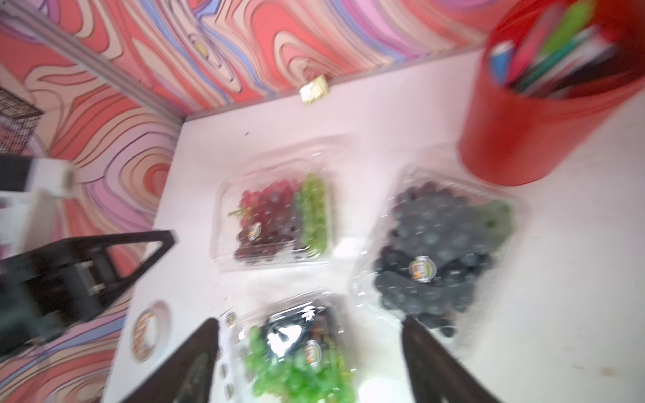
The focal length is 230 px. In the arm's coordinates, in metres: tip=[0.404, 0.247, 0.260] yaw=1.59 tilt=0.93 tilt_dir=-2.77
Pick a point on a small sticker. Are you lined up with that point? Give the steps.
Small sticker: at (422, 267)
Spot straight below the gripper: (389, 310)
Offset right in the image ≈ 0.048 m
Offset up in the image ≈ 0.042 m
Image right, in the arm's axes = (cos(yaw), sin(yaw)) = (cos(1.59), sin(1.59)) = (-0.019, 1.000)
Image up, in the arm's axes = (-sin(yaw), cos(yaw)) = (-1.000, -0.019)
Move = offset right × image right + offset up × image up = 0.048 × (-0.019, 1.000) + 0.042 × (-1.000, -0.019) = (-0.043, 0.047) m
New position = tip + move = (0.404, 0.247) + (-0.043, 0.047) = (0.361, 0.294) m
Distance to move = √((-0.043)² + 0.047²) = 0.064 m
Lined up (within 0.02 m)? 0.064 ≥ 0.02, so no
